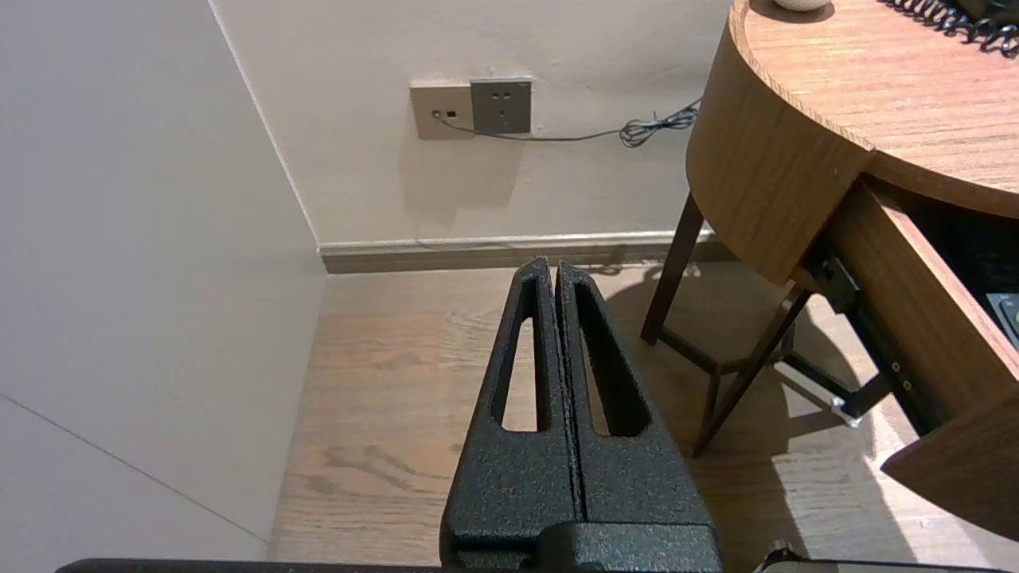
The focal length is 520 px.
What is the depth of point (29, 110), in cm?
37.1
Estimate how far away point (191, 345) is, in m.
0.561
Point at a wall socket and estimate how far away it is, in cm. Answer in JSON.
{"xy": [486, 106], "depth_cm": 75.9}
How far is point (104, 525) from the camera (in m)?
0.429
